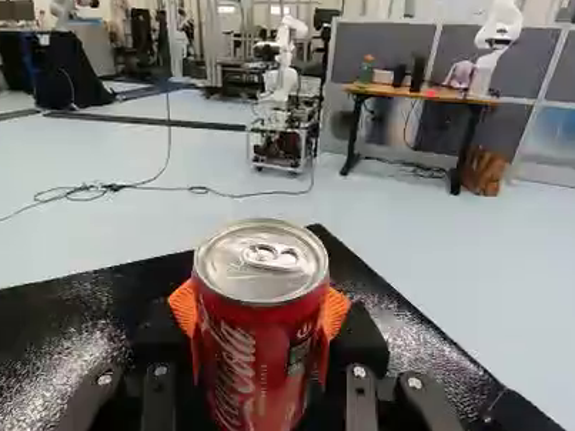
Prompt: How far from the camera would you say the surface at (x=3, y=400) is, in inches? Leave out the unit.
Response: 11

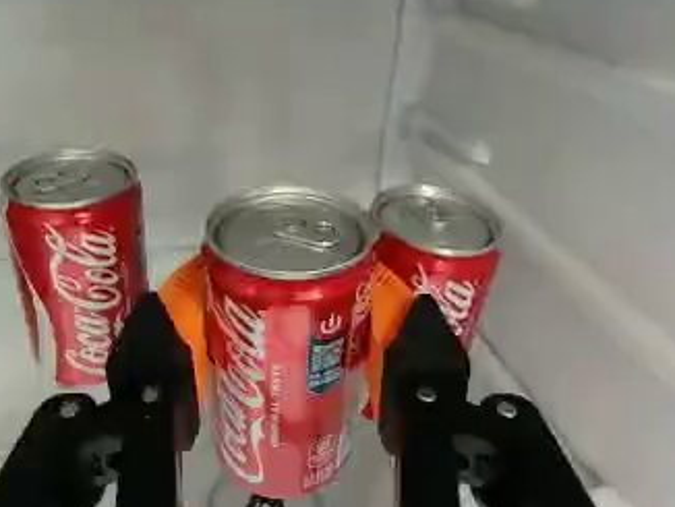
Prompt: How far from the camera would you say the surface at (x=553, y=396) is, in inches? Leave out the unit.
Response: 10

